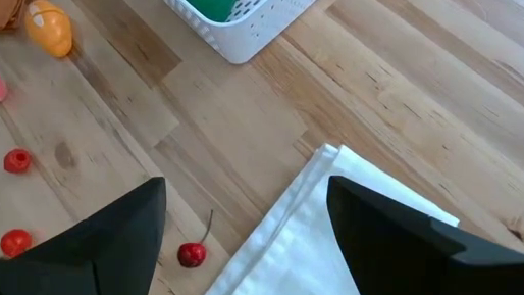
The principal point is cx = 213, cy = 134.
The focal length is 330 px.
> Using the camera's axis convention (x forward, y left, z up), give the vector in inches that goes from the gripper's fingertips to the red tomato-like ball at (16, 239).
(7.5, 7.7, -3.0)
